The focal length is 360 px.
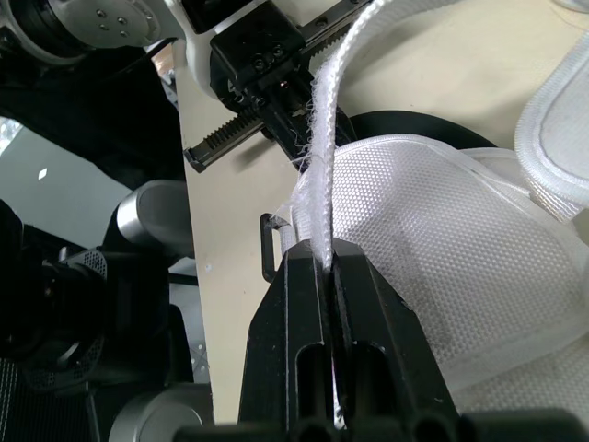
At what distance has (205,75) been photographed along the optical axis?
189 mm

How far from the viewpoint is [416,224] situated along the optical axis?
11.6 centimetres

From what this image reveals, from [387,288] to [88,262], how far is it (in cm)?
35.2

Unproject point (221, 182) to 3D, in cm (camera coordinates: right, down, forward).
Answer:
(-4.9, -2.7, 23.8)

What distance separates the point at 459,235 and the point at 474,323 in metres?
0.027

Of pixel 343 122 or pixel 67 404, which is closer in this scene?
pixel 343 122

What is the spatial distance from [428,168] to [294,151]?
0.232 feet

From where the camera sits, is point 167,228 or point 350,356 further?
point 167,228

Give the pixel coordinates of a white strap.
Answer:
(322, 165)

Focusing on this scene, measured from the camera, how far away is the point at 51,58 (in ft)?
0.858

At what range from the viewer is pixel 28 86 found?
0.288 metres

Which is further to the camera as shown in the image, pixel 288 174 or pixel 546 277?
pixel 288 174

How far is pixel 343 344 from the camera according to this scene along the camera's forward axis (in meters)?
0.066

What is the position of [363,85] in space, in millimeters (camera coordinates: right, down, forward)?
(41, -83, 215)

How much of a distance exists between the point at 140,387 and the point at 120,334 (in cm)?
5.6

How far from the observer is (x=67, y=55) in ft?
0.854

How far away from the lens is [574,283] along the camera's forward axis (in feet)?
0.312

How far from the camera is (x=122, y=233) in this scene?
404 mm
